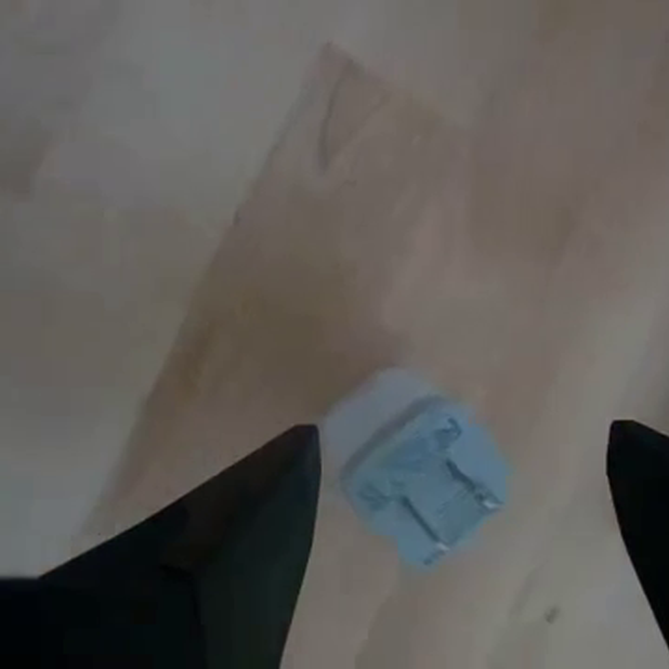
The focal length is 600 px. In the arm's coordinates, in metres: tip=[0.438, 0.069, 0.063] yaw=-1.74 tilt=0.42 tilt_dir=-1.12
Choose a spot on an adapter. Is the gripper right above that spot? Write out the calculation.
Adapter: at (422, 471)
Spot straight below the gripper: (365, 378)
Error right in the picture ≈ 0.004 m
Error up in the picture ≈ -0.015 m
Picture right, in the arm's axes = (cos(yaw), sin(yaw)) = (cos(-1.74), sin(-1.74)) = (-0.168, -0.986)
Picture up, in the arm's axes = (-sin(yaw), cos(yaw)) = (0.986, -0.168)
Move = error right · picture right + error up · picture up = 0.004 · (-0.168, -0.986) + (-0.015) · (0.986, -0.168) = (-0.015, -0.001) m
Target = tip + move = (0.438, 0.069) + (-0.015, -0.001) = (0.423, 0.068) m
Distance to move = √((-0.015)² + (-0.001)²) = 0.015 m
Lined up (within 0.02 m)? 0.015 < 0.02, so yes
